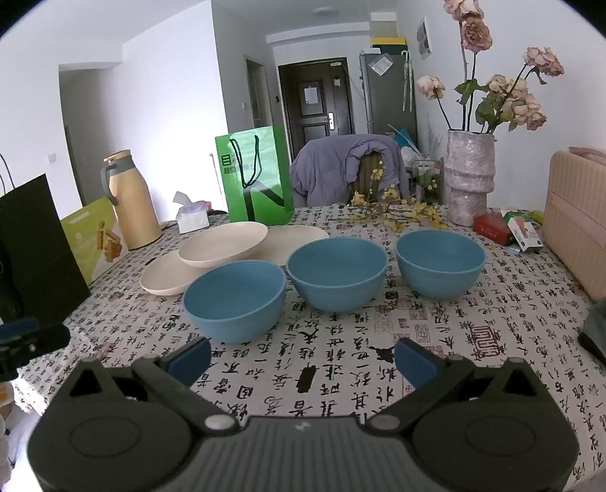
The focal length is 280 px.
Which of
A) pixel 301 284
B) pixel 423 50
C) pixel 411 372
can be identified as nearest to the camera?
pixel 411 372

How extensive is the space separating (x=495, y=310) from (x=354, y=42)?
5.256 meters

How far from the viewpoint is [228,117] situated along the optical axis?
2735 mm

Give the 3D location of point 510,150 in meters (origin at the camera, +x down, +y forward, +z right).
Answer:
(-0.537, 0.893, 0.902)

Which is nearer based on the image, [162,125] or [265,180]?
[265,180]

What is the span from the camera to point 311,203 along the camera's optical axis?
4.620 ft

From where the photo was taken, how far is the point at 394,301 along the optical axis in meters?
0.435

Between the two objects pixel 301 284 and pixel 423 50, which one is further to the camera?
pixel 423 50

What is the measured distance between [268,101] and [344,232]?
4.238 m

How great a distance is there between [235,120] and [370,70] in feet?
5.546

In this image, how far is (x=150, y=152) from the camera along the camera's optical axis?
3.002 m

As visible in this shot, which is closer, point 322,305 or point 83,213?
point 322,305

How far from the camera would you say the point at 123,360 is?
0.378 m

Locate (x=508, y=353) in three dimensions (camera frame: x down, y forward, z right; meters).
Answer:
(0.108, 0.297, 0.277)

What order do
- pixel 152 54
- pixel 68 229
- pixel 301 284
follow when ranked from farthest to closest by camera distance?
pixel 152 54 > pixel 68 229 > pixel 301 284

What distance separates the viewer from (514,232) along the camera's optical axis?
0.511 meters

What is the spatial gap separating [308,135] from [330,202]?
4069mm

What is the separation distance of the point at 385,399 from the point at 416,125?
331.0 centimetres

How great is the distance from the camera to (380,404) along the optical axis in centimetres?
28.1

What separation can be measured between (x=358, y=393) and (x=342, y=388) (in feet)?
0.067

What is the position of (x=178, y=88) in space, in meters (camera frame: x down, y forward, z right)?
(-2.145, 2.508, -1.445)

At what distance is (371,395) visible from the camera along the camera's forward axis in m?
0.293

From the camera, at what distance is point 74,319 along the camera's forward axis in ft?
1.621
